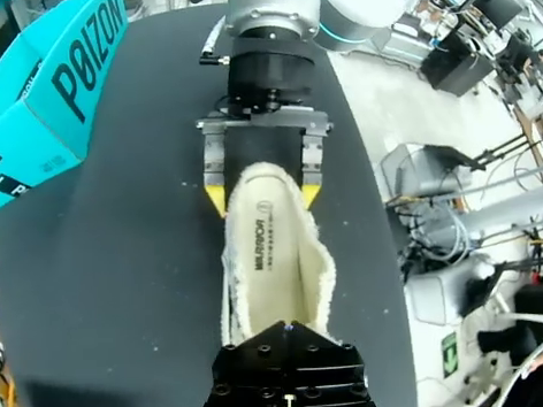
- What's the camera's distance to the spot at [466, 137]?
- Approx. 1.545 m.
- Checking: how far is the spot at [209, 277] from my camera right now?
- Approx. 0.254 m.
- how far away is the spot at [364, 92] from the camera in this shot
- Approx. 1.406 m.
- So how far away from us is the spot at [291, 133] in this picture?
- Approx. 0.326 m.
